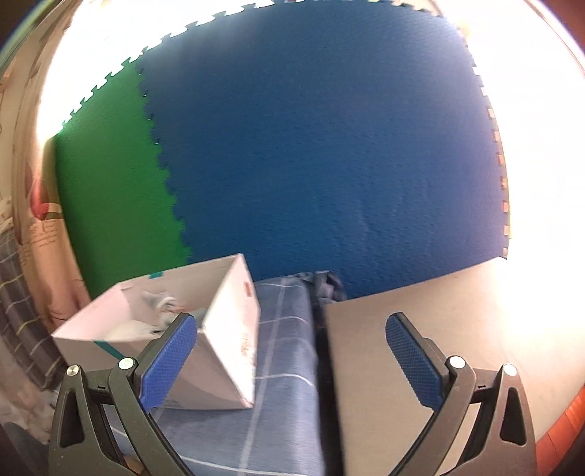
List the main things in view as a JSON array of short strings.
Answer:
["green foam mat", "blue foam mat", "open white box", "blue fabric", "beige surface", "patterned cloth", "gripper fingers"]
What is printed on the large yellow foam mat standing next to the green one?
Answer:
That mat is blue, not yellow, and looks plain.
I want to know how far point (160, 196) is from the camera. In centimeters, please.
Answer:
53.6
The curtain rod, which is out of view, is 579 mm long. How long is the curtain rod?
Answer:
579 mm
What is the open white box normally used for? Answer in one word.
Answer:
Storage
